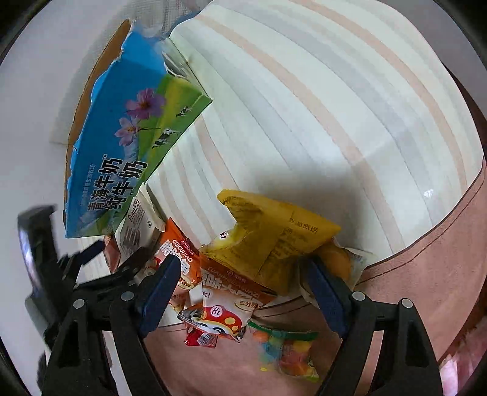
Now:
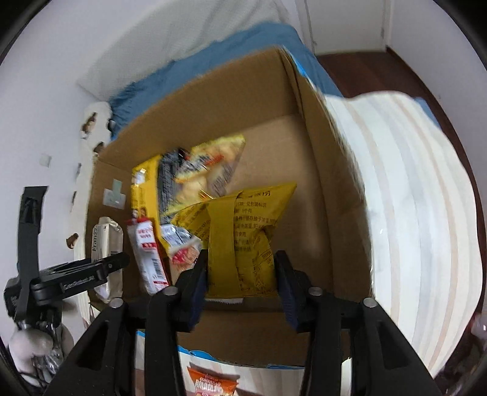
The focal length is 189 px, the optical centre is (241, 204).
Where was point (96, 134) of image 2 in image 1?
hidden
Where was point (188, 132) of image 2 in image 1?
hidden
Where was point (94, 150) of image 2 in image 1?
hidden
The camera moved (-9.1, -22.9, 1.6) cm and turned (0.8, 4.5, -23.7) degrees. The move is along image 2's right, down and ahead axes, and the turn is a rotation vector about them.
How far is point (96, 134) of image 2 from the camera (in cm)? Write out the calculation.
Same point in image 1: hidden, so can't triangulate
Depth by eye ≈ 87.6 cm
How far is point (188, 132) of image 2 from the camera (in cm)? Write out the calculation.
Same point in image 1: hidden, so can't triangulate
Depth by eye ≈ 24.0 cm
